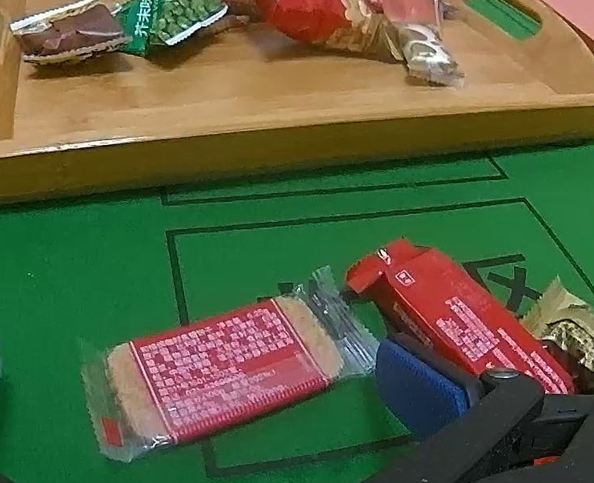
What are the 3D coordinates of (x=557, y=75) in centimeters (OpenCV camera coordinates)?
(16.1, -9.5, 32.9)

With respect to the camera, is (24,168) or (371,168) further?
(371,168)

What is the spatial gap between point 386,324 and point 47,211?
12.9 cm

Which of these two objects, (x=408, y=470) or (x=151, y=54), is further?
(x=151, y=54)

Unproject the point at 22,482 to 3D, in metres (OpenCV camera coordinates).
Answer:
(-0.068, 0.064, 0.134)

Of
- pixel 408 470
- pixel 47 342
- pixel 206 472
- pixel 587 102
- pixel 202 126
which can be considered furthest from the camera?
pixel 587 102

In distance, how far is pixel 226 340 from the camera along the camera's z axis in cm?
17.1

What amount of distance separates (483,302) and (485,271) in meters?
0.039

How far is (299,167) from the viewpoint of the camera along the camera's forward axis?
24.4 centimetres

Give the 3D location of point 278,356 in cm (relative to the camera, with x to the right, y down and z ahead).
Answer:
(-0.5, 3.3, 17.0)

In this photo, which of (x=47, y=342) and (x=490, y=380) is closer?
(x=490, y=380)

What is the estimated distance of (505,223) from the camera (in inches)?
9.50

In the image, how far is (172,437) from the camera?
0.479ft

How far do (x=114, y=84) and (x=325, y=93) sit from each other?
0.335 feet

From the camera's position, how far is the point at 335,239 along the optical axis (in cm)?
22.1

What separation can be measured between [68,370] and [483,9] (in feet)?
1.322

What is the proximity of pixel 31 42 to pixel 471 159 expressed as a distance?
0.747ft

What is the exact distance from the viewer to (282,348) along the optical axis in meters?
0.172

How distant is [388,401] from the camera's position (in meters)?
0.137

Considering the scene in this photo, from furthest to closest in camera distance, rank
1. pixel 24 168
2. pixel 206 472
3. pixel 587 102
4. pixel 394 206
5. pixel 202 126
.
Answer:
pixel 587 102 → pixel 394 206 → pixel 202 126 → pixel 24 168 → pixel 206 472

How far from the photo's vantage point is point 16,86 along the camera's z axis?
0.843 feet

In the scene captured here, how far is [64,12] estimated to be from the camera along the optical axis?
29.5cm

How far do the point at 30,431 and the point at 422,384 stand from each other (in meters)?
0.103
